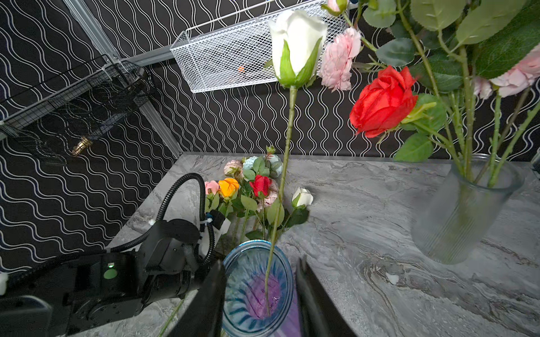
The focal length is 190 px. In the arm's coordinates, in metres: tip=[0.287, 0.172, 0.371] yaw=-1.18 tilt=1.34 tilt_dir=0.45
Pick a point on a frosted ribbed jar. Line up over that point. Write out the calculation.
Frosted ribbed jar: at (467, 222)
Where the gripper would land: below the image
Gap right in the image: about 0.274 m
Gap up in the image: about 0.125 m
Image right, in the arm's axes = (cos(yaw), sin(yaw)) = (cos(-1.18), sin(-1.18)) = (0.381, -0.925)
Image up, in the arm's axes = (-sin(yaw), cos(yaw)) = (0.925, 0.381)
Move = gap right * image right + gap up * image up = 0.274 * (0.381, -0.925) + 0.125 * (0.925, 0.381) = (0.220, -0.206) m
New position = tip + move = (0.287, 0.172) + (0.220, -0.206) = (0.507, -0.034) m
Length of the move = sqrt(0.220^2 + (-0.206)^2) = 0.301 m
Lined up already (within 0.02 m)? 0.301 >= 0.02, so no
